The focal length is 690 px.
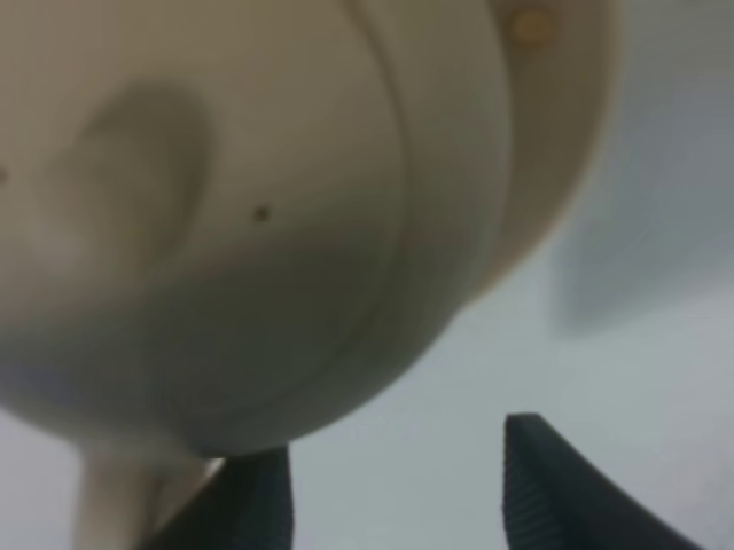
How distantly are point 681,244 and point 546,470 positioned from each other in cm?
7.5

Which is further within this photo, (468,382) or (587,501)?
(468,382)

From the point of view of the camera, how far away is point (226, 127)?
0.267 feet

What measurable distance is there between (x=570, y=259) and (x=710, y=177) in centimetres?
3.1

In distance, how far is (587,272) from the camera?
15.2 cm

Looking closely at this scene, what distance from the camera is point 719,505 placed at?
6.69 inches

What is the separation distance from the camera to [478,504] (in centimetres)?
17.9

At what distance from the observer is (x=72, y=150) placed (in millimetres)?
81

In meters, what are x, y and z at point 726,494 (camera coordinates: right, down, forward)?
(0.087, 0.052, 0.168)

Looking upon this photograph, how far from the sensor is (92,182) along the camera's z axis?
3.19 inches

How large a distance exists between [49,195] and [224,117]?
0.073 ft

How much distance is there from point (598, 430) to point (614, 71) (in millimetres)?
83

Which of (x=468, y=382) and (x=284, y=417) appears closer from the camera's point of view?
(x=284, y=417)

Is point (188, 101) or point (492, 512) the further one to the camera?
point (492, 512)

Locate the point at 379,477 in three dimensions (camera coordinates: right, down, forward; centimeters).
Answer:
(0.4, 5.1, 18.0)

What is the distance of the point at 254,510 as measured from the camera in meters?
0.091

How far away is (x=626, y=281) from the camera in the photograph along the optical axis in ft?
0.496

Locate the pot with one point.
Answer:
(231, 229)
